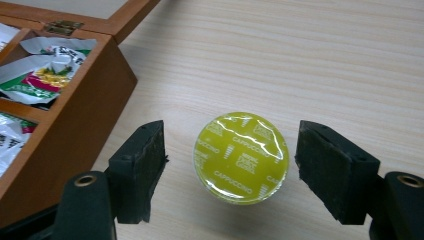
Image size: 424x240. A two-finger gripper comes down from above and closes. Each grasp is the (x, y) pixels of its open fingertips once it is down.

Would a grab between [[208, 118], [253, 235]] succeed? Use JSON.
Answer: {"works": true}

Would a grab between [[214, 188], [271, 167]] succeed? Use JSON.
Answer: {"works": false, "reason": "too_narrow"}

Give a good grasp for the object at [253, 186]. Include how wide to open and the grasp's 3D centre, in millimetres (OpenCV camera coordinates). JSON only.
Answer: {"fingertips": [[183, 156], [296, 176]], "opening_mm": 75, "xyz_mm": [18, 31, 145]}

